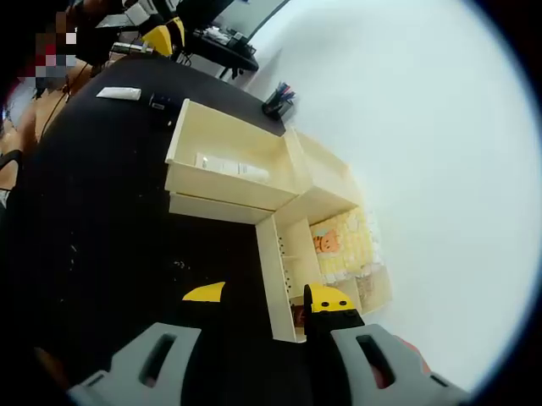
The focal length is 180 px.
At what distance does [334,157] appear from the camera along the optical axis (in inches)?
15.27

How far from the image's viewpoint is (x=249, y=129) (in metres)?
0.283

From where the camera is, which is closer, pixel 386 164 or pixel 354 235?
pixel 354 235

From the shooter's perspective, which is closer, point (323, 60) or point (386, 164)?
point (386, 164)

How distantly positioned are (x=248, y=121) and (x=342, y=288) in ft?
1.690

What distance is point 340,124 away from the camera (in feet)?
1.534

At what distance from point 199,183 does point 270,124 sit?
1.613ft

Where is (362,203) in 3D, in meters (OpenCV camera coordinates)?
(0.217, 0.002, 0.373)

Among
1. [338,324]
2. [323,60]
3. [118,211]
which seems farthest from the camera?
[323,60]

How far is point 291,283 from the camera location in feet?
1.034

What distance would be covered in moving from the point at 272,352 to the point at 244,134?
14.60 inches

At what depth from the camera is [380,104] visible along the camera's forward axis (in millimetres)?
361

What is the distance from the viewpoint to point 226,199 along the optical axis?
0.239m

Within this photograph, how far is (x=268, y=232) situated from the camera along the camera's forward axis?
0.984ft

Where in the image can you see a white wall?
[424,127]

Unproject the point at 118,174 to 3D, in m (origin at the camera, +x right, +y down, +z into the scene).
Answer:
(-0.231, -0.043, 0.201)

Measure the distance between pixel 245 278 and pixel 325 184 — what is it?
0.644 feet

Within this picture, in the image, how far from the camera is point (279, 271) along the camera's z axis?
25.9 cm

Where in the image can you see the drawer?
[226, 173]
